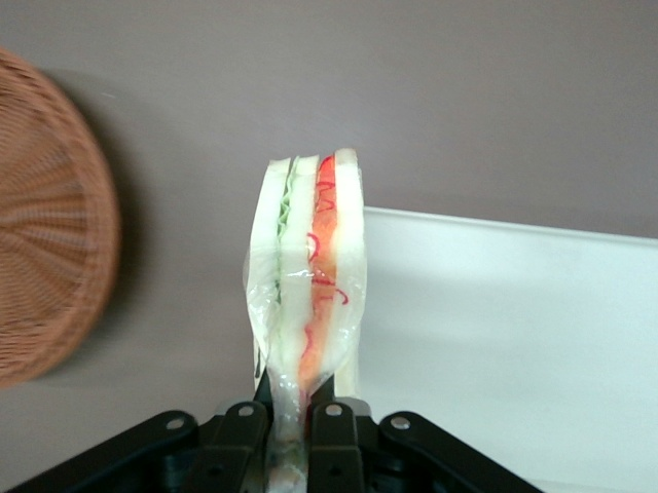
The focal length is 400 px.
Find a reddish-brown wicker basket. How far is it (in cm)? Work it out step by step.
Pixel: (46, 216)
Opposite edges: (60, 90), (60, 362)
Size in pixels = 362 - 90 = 272 px
Physical size ≈ 21.6 cm
Distance = focal length * physical size / size in pixels = 400 * 21.6 / 272 = 31.8 cm
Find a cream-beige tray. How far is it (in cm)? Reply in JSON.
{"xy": [514, 339], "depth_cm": 36.8}
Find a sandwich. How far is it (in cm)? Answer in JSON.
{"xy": [308, 267], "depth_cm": 16.1}
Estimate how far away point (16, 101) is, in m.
0.34
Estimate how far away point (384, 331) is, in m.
0.37
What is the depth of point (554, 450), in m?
0.38
